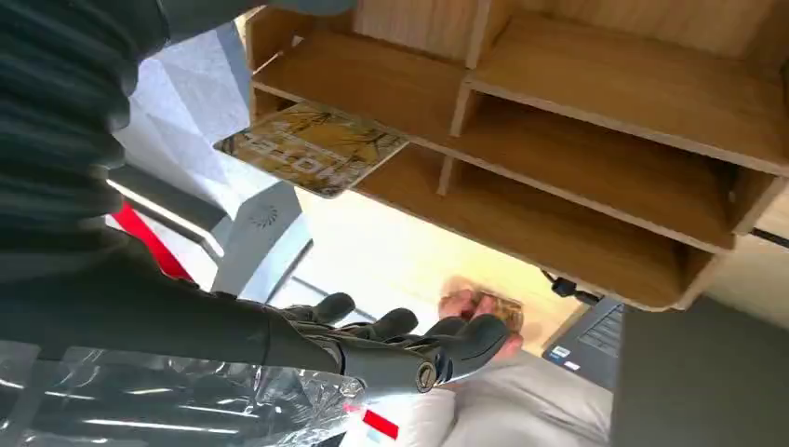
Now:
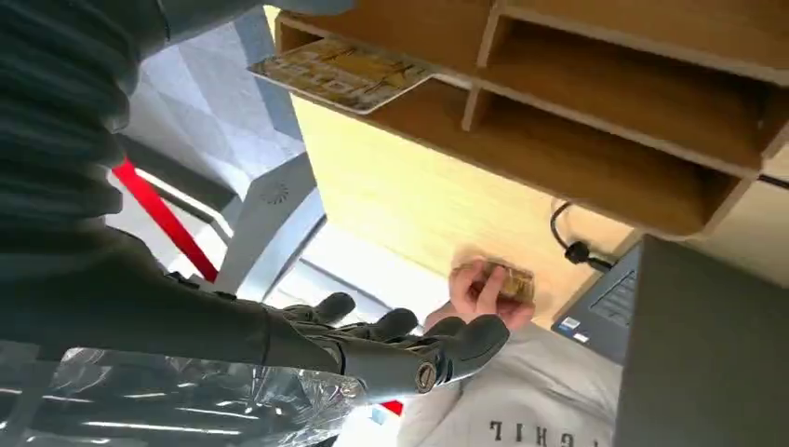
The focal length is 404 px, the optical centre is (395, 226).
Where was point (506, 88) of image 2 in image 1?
[479, 160]
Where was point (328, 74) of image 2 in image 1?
[298, 150]
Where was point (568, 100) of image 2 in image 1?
[541, 172]
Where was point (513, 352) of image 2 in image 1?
[505, 375]
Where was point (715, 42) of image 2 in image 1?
[680, 123]
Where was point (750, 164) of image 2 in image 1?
[722, 242]
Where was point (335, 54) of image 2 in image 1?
[307, 123]
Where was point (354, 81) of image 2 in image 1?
[325, 157]
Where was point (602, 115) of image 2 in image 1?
[574, 188]
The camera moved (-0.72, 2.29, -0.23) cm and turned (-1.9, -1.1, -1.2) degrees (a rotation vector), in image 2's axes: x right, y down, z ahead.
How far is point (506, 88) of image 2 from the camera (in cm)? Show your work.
Same point in image 1: (479, 160)
Lens distortion: small
With the camera's turn undone = (479, 160) rotated by (1.9, 1.1, 1.2) degrees = (489, 148)
Shift in y = 148 − 88 = 60 px
Pixels from centre = 148 − 226 = -78 px
Depth = (focal length × move down − pixels from centre × move ahead) ÷ shift = (404 × 2.29 − (-78) × (-0.23)) ÷ 60 = (925.16 − 17.94) ÷ 60 = 907.22 ÷ 60 = 15.1 cm
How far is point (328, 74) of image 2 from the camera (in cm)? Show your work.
Same point in image 1: (298, 150)
Lens distortion: small
With the camera's turn undone = (298, 150) rotated by (1.9, 1.1, 1.2) degrees = (307, 134)
Shift in y = 134 − 74 = 60 px
Pixels from centre = 134 − 226 = -92 px
Depth = (focal length × move down − pixels from centre × move ahead) ÷ shift = (404 × 2.29 − (-92) × (-0.23)) ÷ 60 = (925.16 − 21.16) ÷ 60 = 904 ÷ 60 = 15.1 cm
